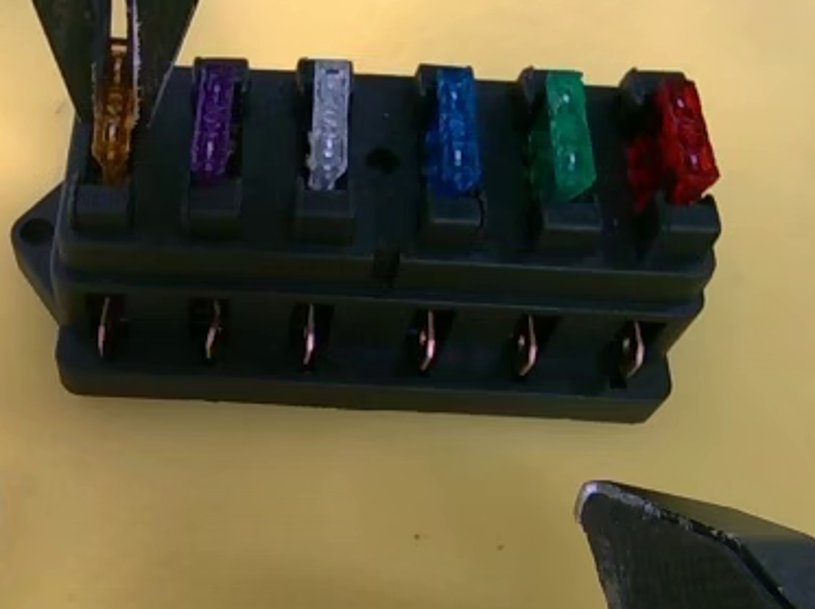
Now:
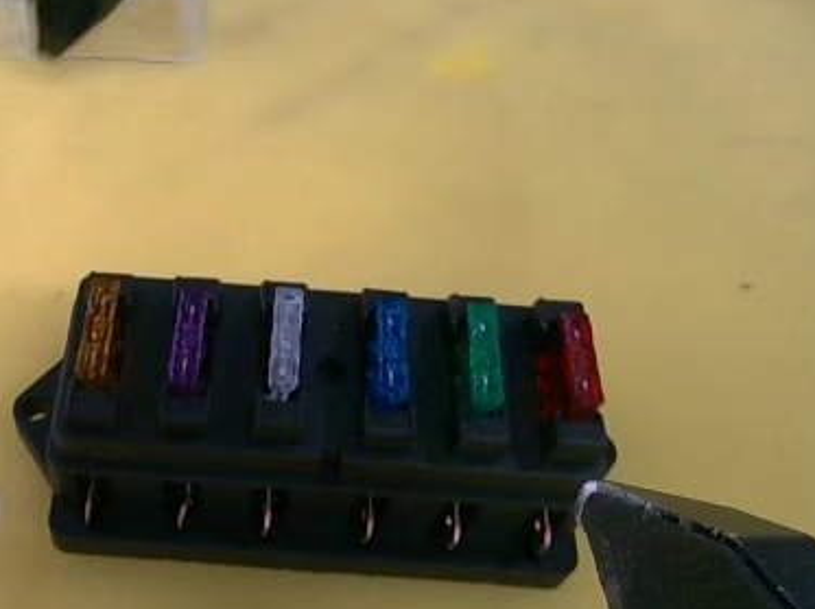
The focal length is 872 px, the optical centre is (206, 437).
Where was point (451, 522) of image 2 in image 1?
[524, 342]
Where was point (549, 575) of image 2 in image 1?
[638, 404]
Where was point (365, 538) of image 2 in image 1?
[425, 363]
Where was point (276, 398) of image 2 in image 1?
[320, 186]
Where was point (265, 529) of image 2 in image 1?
[307, 355]
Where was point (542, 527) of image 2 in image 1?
[633, 344]
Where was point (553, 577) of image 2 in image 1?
[642, 407]
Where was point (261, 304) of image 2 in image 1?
[298, 87]
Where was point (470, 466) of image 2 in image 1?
[554, 264]
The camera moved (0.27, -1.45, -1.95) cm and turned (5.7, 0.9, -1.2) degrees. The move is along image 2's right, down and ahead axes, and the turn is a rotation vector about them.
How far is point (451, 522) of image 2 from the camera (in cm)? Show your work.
Match in image 1: (524, 342)
Lens distortion: small
Corrected for the turn = (524, 342) rotated by (-5.7, -0.9, 1.2) degrees = (508, 436)
Shift in y = 436 - 522 = -86 px
Pixels from centre = 436 - 437 = -1 px
Depth = (focal length * move down - pixels from centre * move ahead) / shift = (872 * (-1.45) - (-1) * (-1.95)) / (-86) = (-1264.4 - 1.95) / (-86) = -1266.35 / (-86) = 14.7 cm
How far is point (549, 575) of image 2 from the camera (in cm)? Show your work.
Match in image 1: (638, 404)
Lens distortion: small
Corrected for the turn = (638, 404) rotated by (-5.7, -0.9, 1.2) degrees = (621, 500)
Shift in y = 500 - 575 = -75 px
Pixels from centre = 500 - 437 = 63 px
Depth = (focal length * move down - pixels from centre * move ahead) / shift = (872 * (-1.45) - 63 * (-1.95)) / (-75) = (-1264.4 - (-122.85)) / (-75) = -1141.55 / (-75) = 15.2 cm
